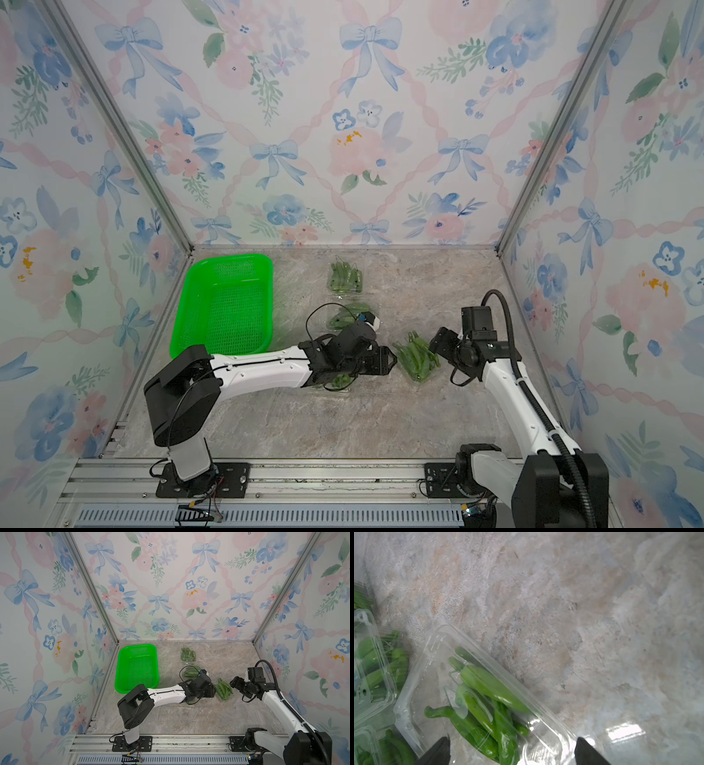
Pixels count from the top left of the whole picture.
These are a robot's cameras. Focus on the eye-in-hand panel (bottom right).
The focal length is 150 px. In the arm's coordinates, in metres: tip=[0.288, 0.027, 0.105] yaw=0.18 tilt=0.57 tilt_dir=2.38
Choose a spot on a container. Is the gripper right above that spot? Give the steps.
Container: pixel (551, 734)
Spot straight below the gripper: (543, 703)
Error right in the image: about 0.009 m
Error up in the image: about -0.034 m
Image right, in the arm's axes = (cos(yaw), sin(yaw)) = (cos(0.18), sin(0.18)) = (0.984, 0.179)
Image up, in the arm's axes = (-sin(yaw), cos(yaw)) = (-0.179, 0.984)
Move = error right * image right + error up * image up = 0.009 * (0.984, 0.179) + (-0.034) * (-0.179, 0.984) = (0.015, -0.032) m
Target = tip + move = (0.288, 0.027) + (0.015, -0.032) = (0.303, -0.005) m
Distance to move = sqrt(0.015^2 + (-0.032)^2) = 0.035 m
Lined up (within 0.02 m)? 0.035 >= 0.02, so no
